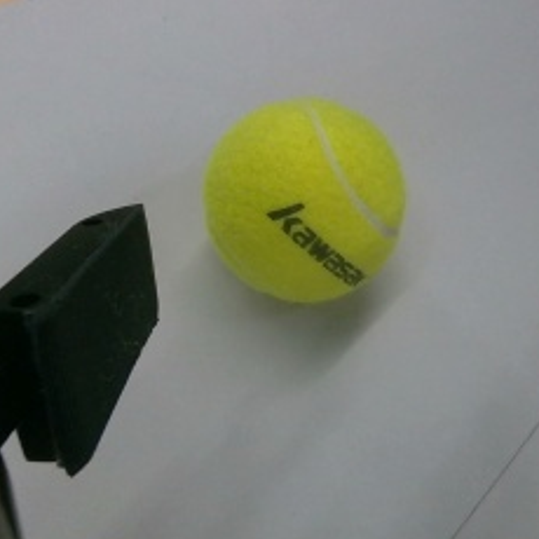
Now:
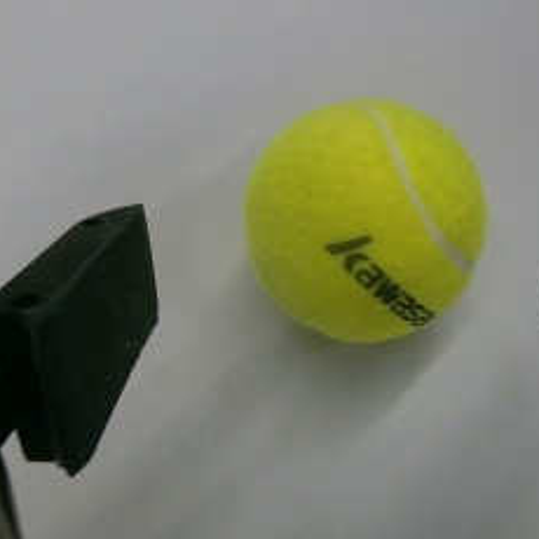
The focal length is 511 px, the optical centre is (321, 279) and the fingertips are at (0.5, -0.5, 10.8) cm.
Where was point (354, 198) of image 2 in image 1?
[289, 173]
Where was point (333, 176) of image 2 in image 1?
[272, 156]
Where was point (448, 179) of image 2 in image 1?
[367, 158]
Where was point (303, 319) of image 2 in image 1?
[254, 283]
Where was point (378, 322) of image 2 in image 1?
[315, 278]
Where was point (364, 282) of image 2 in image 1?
[300, 242]
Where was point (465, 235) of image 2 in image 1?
[383, 204]
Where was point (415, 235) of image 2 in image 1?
[339, 202]
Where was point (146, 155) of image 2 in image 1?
[122, 155]
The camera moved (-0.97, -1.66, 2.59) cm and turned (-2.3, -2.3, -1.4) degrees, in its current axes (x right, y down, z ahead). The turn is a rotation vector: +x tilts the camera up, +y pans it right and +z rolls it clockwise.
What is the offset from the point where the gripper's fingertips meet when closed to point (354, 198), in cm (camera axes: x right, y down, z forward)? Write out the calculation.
Match in image 1: (289, 173)
Lens distortion: small
Corrected for the turn = (289, 173) rotated by (2.3, 2.3, 1.4) degrees = (312, 151)
Disparity in y = 151 − 198 = -47 px
Pixels from centre = 151 − 279 = -128 px
Depth = (focal length × move down − pixels from centre × move ahead) ÷ disparity = (511 × (-1.66) − (-128) × 2.59) ÷ (-47) = (-848.26 − (-331.52)) ÷ (-47) = -516.74 ÷ (-47) = 11.0 cm
Right of the camera = (x − centre x) × depth ÷ focal length = (354 − 321) × 11.0 ÷ 511 = 0.7 cm
Down from the camera = (y − centre y) × depth ÷ focal length = (198 − 279) × 11.0 ÷ 511 = -1.7 cm
From the fingertips = (right, down, depth) − fingertips = (0.7, -1.7, 11.0) − (0.5, -0.5, 10.8) = (0.2, -1.2, 0.2) cm
Would closing now pinch that exact spot? maybe
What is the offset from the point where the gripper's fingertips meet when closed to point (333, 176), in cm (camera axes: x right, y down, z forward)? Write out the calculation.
Match in image 1: (272, 156)
Lens distortion: small
Corrected for the turn = (272, 156) rotated by (2.3, 2.3, 1.4) degrees = (296, 134)
Disparity in y = 134 − 176 = -42 px
Pixels from centre = 134 − 279 = -145 px
Depth = (focal length × move down − pixels from centre × move ahead) ÷ disparity = (511 × (-1.66) − (-145) × 2.59) ÷ (-42) = (-848.26 − (-375.55)) ÷ (-42) = -472.71 ÷ (-42) = 11.3 cm
Right of the camera = (x − centre x) × depth ÷ focal length = (333 − 321) × 11.3 ÷ 511 = 0.3 cm
Down from the camera = (y − centre y) × depth ÷ focal length = (176 − 279) × 11.3 ÷ 511 = -2.3 cm
From the fingertips = (right, down, depth) − fingertips = (0.3, -2.3, 11.3) − (0.5, -0.5, 10.8) = (-0.2, -1.8, 0.5) cm
Would closing now pinch that exact spot? maybe
